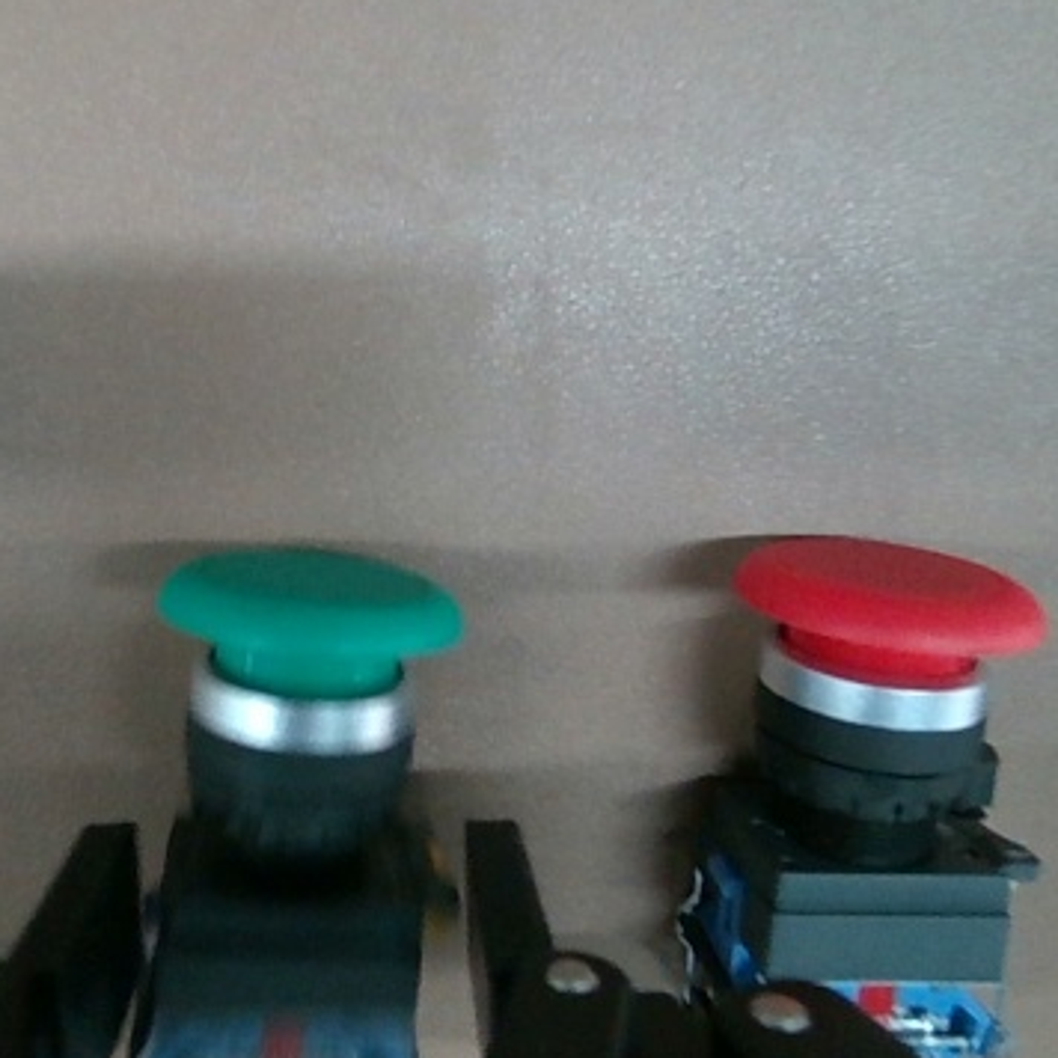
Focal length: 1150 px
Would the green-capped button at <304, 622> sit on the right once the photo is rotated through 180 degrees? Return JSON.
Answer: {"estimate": "yes"}
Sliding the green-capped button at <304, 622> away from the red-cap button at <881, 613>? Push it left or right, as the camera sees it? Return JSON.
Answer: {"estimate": "left"}
